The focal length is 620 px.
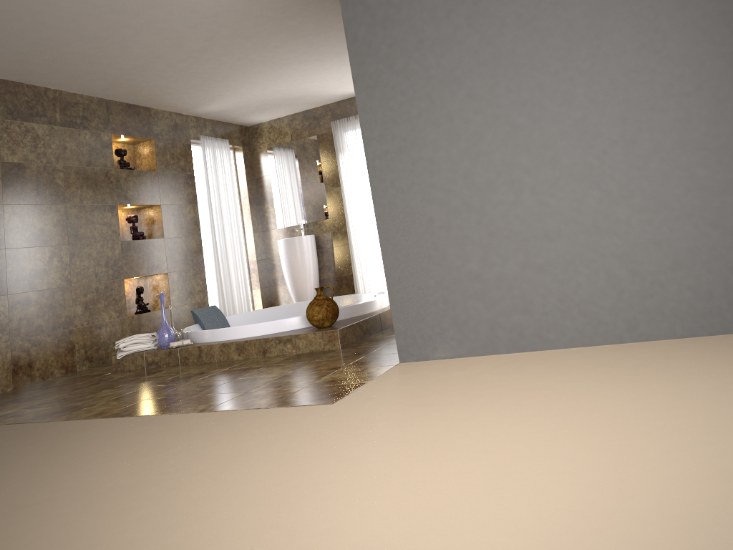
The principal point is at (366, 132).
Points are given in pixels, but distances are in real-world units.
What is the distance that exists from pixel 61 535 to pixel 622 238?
7.67ft

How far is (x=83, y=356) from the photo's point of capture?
532 cm

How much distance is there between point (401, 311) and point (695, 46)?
6.15 feet

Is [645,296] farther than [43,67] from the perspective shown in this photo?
No

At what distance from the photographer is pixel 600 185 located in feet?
9.33

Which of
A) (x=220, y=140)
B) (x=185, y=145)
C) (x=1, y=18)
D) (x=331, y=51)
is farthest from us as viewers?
(x=220, y=140)

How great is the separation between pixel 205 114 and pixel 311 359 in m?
4.30

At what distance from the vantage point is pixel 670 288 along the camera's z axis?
2.68 metres

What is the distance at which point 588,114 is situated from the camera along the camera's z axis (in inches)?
114

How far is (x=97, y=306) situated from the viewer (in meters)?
5.57

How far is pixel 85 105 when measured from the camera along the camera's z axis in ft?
19.6

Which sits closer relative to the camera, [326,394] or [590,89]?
[326,394]

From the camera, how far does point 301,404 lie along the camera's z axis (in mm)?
2586

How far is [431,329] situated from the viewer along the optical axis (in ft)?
10.2

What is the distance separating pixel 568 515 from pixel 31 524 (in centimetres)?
144

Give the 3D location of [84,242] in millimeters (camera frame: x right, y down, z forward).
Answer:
(-2554, 992, 5595)

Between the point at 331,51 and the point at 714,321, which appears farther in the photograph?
the point at 331,51

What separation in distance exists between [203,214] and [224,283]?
4.35 feet

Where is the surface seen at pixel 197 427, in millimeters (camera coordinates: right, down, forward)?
(-680, 1190, 2494)

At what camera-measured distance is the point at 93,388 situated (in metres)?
4.08

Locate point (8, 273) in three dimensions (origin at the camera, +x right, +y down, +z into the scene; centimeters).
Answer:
(-283, 111, 489)

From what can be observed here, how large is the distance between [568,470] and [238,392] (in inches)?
80.2

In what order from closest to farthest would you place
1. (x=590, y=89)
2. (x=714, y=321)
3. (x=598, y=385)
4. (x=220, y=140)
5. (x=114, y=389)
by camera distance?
(x=598, y=385)
(x=714, y=321)
(x=590, y=89)
(x=114, y=389)
(x=220, y=140)
